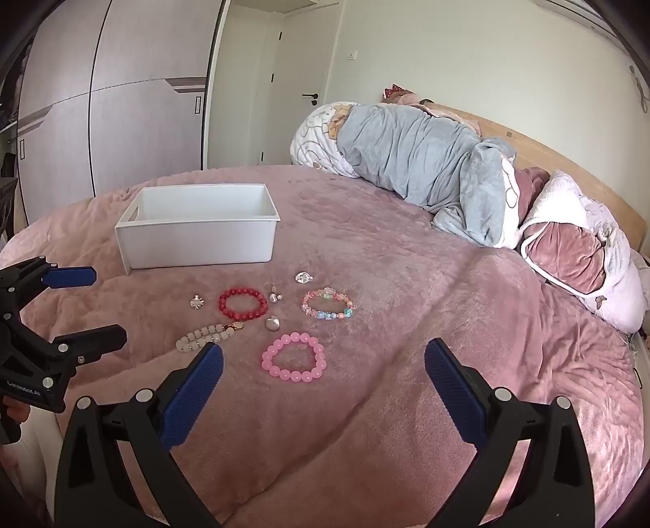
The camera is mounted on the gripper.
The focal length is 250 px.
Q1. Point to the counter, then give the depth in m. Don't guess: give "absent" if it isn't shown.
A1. absent

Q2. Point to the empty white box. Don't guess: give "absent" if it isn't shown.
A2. [199, 240]

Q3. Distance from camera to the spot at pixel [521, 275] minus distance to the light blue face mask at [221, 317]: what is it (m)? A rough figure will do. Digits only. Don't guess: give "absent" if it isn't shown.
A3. absent

